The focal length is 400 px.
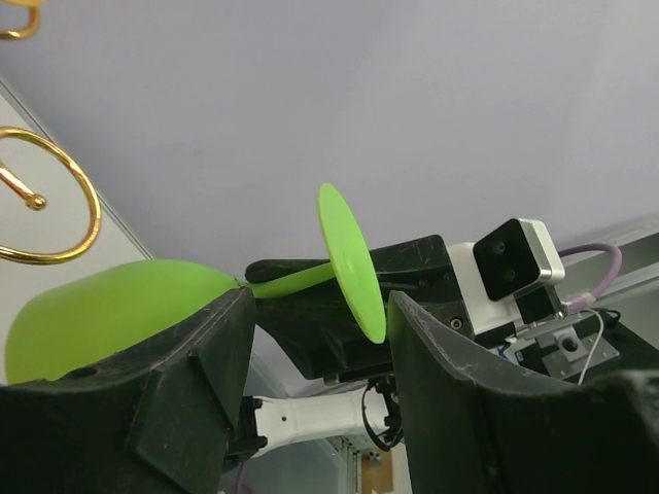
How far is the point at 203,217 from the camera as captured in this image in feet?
2.361

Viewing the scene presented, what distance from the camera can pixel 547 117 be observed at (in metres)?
0.670

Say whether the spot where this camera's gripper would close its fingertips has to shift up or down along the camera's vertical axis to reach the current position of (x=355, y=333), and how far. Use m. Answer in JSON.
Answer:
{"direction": "down", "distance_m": 0.029}

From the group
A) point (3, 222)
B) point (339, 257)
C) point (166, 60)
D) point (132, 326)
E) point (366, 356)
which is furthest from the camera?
point (166, 60)

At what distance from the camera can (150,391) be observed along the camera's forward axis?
68 millimetres

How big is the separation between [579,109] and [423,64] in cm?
27.9

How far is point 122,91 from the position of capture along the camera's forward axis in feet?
2.010

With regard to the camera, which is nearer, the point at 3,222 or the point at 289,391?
the point at 3,222

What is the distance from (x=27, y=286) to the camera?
0.467m

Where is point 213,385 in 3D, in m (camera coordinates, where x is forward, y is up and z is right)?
(0.101, -0.034, -0.030)

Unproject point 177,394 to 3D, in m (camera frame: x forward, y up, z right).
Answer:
(0.079, -0.028, -0.031)

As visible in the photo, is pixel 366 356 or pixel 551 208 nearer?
pixel 366 356

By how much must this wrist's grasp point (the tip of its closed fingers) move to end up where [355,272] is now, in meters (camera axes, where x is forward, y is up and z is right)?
(0.016, 0.007, 0.013)

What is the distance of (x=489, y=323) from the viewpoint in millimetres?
248

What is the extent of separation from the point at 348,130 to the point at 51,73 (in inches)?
18.05

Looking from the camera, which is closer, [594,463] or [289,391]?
[594,463]

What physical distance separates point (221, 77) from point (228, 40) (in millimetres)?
53

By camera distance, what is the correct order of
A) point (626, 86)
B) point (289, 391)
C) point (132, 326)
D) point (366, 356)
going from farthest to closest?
1. point (289, 391)
2. point (626, 86)
3. point (366, 356)
4. point (132, 326)

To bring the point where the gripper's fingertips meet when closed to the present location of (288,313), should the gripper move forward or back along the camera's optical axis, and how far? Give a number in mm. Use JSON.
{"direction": "forward", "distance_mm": 42}

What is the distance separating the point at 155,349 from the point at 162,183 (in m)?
0.665

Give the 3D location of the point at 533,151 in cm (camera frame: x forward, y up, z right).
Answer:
(69.8, 17.3, 34.9)

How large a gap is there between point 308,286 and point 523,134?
2.056 feet

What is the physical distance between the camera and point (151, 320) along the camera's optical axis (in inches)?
7.16

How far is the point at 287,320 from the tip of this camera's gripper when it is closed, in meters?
0.052

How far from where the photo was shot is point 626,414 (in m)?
0.033

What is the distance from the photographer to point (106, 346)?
0.577 feet

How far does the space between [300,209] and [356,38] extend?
0.951 feet
